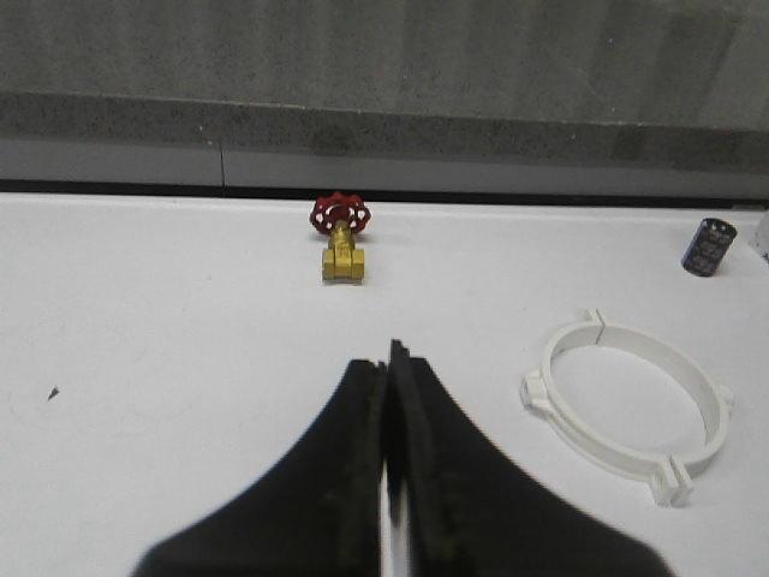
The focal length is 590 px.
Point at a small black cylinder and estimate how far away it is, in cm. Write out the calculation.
Position in the image: (714, 237)
Edge pixels: (695, 274), (721, 222)
Size in the image = √((721 − 695)² + (274 − 222)²) = 58 px
Actual size ≈ 5.2 cm
Distance = focal length × actual size / size in the image = 590 × 5.2 / 58 = 52.9 cm
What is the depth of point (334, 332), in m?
0.44
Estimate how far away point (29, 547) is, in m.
0.30
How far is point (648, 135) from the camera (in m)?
0.56
